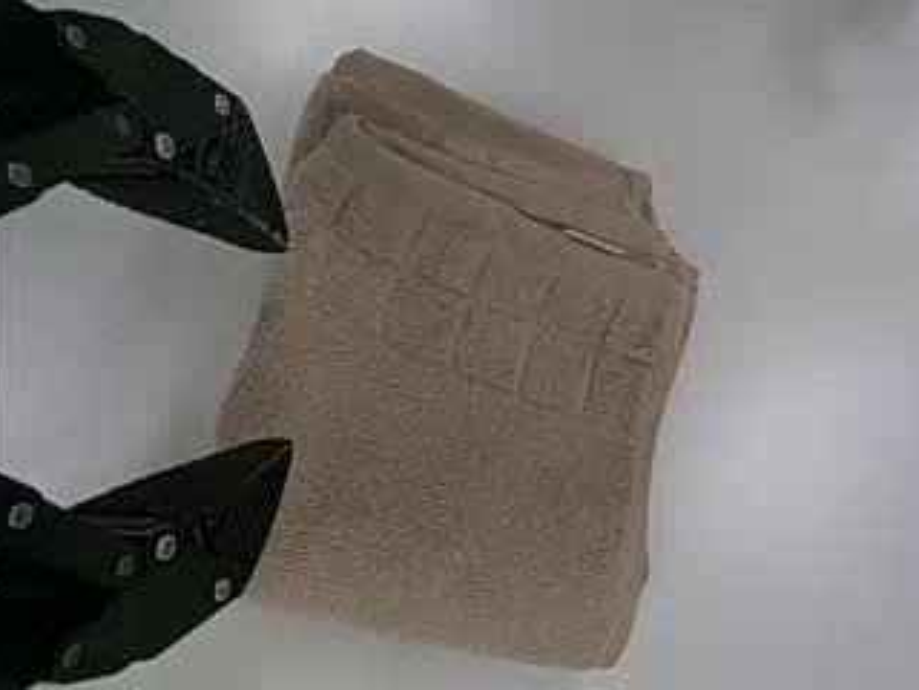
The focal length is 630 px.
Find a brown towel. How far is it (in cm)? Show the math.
Location: (446, 343)
Opposite edges: (396, 632), (533, 133)
Apparent size = √((533 − 396)² + (632 − 133)²) = 517 px
Actual size ≈ 20.9 cm
Depth = focal length × actual size ÷ apparent size = 630 × 20.9 ÷ 517 = 25.5 cm
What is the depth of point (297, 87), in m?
0.263
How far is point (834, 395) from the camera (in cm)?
35.5
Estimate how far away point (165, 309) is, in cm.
23.6
